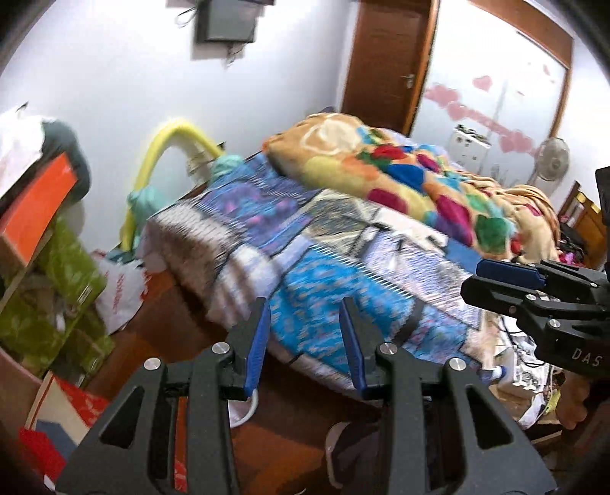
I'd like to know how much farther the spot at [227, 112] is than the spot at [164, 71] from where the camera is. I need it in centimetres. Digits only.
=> 53.9
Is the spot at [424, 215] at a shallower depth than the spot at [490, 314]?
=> No
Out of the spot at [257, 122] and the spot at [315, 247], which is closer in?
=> spot at [315, 247]
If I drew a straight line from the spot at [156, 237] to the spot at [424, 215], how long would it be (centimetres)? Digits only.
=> 77.1
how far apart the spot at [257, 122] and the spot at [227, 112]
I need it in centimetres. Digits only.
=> 36.3
